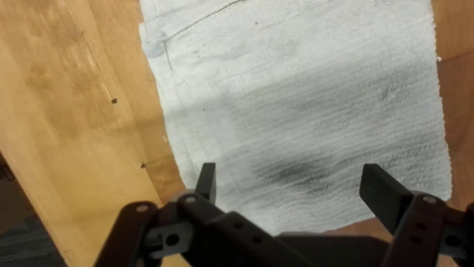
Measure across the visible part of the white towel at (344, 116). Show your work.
Actual span ≈ 21.7 cm
Edges: (164, 116), (443, 116)
Apparent span = 443 − 164 = 279 px
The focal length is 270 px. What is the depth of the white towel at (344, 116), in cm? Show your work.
Depth = focal length × actual span ÷ apparent span = 270 × 21.7 ÷ 279 = 21.0 cm
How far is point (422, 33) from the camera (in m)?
0.181
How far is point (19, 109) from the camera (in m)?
0.270
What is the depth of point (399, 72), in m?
0.191
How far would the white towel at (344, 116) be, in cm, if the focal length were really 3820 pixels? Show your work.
Depth = focal length × actual span ÷ apparent span = 3820 × 21.7 ÷ 279 = 297.1 cm
